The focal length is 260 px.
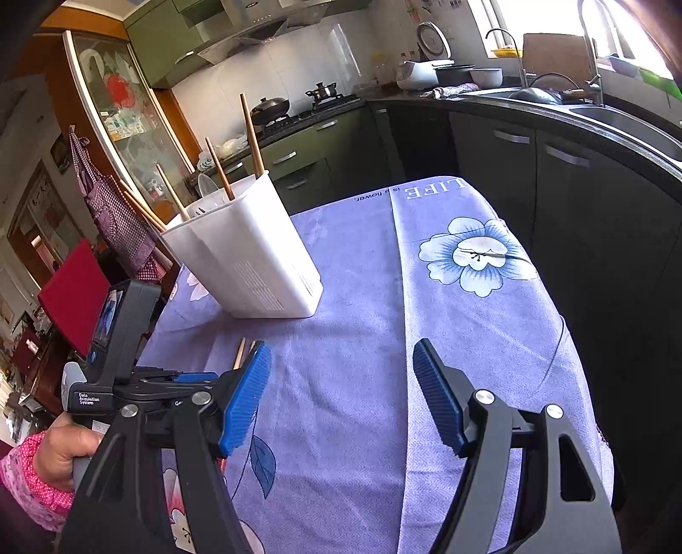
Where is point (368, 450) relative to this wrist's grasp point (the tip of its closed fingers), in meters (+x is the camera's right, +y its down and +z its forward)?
(0.021, 0.092, 0.039)

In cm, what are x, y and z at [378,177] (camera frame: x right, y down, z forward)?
(27.5, -72.3, 171.2)

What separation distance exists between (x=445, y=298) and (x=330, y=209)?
0.304 metres

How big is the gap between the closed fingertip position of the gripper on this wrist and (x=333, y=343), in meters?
0.130

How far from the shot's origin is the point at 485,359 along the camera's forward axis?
185 mm

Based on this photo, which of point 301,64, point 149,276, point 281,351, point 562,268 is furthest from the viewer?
point 301,64

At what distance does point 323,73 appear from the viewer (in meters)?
1.624

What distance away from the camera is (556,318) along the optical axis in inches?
6.97

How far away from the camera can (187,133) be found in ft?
5.258

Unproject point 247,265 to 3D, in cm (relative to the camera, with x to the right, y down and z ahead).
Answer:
(-9.0, -1.6, 24.5)

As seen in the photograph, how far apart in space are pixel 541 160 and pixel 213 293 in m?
0.712

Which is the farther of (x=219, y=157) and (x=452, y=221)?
(x=219, y=157)

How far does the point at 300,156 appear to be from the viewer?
144.5 cm

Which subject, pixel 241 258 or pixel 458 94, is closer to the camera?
pixel 241 258

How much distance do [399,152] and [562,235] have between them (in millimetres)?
1120

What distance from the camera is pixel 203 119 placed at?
5.345 ft

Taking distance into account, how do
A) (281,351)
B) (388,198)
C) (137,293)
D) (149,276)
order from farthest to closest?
(149,276), (388,198), (281,351), (137,293)

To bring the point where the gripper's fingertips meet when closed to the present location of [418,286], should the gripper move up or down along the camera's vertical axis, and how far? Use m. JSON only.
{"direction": "up", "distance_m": 0.031}

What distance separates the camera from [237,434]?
70 millimetres

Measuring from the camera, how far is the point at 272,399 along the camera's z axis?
231mm

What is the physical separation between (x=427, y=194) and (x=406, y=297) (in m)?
0.221

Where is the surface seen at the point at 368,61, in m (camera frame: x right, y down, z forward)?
(0.248, -1.823, 1.601)

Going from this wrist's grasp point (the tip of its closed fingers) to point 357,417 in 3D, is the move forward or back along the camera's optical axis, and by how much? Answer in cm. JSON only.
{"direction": "forward", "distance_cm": 6.3}

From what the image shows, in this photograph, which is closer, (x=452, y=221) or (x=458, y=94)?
(x=452, y=221)

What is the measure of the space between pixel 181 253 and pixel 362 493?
11.47 inches

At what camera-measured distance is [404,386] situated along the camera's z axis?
0.198 meters

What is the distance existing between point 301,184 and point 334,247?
1419 mm
